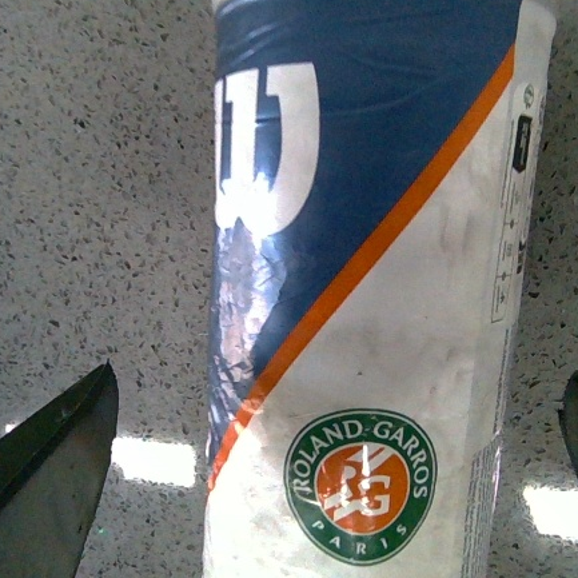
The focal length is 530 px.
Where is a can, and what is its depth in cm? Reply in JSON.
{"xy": [382, 84], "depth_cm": 8.5}
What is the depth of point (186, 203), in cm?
17.3
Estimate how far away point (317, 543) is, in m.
0.097
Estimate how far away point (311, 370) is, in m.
0.093
